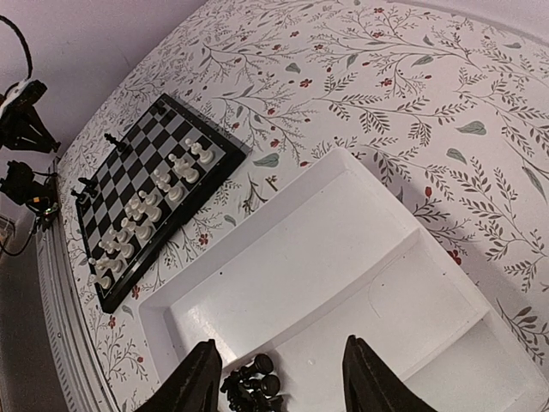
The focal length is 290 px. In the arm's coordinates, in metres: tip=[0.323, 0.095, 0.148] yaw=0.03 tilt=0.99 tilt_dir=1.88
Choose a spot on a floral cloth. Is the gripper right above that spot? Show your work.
Floral cloth: pixel (433, 96)
Where the gripper would land: (351, 346)
Offset right in the picture ≈ 0.127 m
Offset up in the picture ≈ 0.230 m
Picture right, in the arm's axes = (cos(yaw), sin(yaw)) = (cos(0.03), sin(0.03)) = (1.000, 0.030)
Picture up, in the arm's axes = (-sin(yaw), cos(yaw)) = (-0.030, 1.000)
Move = offset right × picture right + offset up × picture up = 0.127 × (1.000, 0.030) + 0.230 × (-0.030, 1.000) = (0.120, 0.234) m
New position = tip + move = (0.323, 0.095) + (0.120, 0.234) = (0.443, 0.329) m
Length of the move = √(0.120² + 0.234²) = 0.263 m
Lined up (within 0.02 m)? 0.263 ≥ 0.02, so no
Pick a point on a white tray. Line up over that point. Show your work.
White tray: pixel (332, 262)
Where the gripper would land: (351, 346)
Offset right in the picture ≈ -0.011 m
Offset up in the picture ≈ 0.073 m
Picture right, in the arm's axes = (cos(yaw), sin(yaw)) = (cos(0.03), sin(0.03)) = (1.000, 0.030)
Picture up, in the arm's axes = (-sin(yaw), cos(yaw)) = (-0.030, 1.000)
Move = offset right × picture right + offset up × picture up = -0.011 × (1.000, 0.030) + 0.073 × (-0.030, 1.000) = (-0.013, 0.073) m
New position = tip + move = (0.323, 0.095) + (-0.013, 0.073) = (0.310, 0.168) m
Length of the move = √((-0.013)² + 0.073²) = 0.074 m
Lined up to begin with (within 0.02 m)? 0.074 ≥ 0.02, so no
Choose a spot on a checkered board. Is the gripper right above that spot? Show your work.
Checkered board: pixel (159, 135)
Where the gripper would land: (351, 346)
Offset right in the picture ≈ -0.258 m
Offset up in the picture ≈ 0.309 m
Picture right, in the arm's axes = (cos(yaw), sin(yaw)) = (cos(0.03), sin(0.03)) = (1.000, 0.030)
Picture up, in the arm's axes = (-sin(yaw), cos(yaw)) = (-0.030, 1.000)
Move = offset right × picture right + offset up × picture up = -0.258 × (1.000, 0.030) + 0.309 × (-0.030, 1.000) = (-0.267, 0.301) m
New position = tip + move = (0.323, 0.095) + (-0.267, 0.301) = (0.056, 0.396) m
Length of the move = √((-0.267)² + 0.301²) = 0.402 m
Lined up (within 0.02 m)? 0.402 ≥ 0.02, so no
